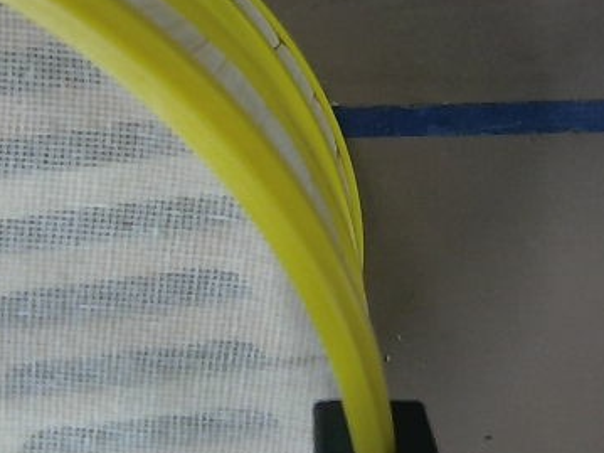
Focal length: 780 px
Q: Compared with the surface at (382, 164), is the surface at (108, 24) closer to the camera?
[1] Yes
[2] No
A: 1
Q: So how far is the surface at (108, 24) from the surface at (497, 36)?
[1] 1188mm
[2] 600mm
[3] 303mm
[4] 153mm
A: 4
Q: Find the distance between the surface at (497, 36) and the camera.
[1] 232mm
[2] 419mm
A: 1
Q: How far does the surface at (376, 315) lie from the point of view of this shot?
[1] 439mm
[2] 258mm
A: 2
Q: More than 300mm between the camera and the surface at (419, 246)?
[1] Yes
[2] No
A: 2
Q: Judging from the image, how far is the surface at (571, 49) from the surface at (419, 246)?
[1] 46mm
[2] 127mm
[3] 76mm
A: 3
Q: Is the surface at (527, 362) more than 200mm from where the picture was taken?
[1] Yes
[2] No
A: 1
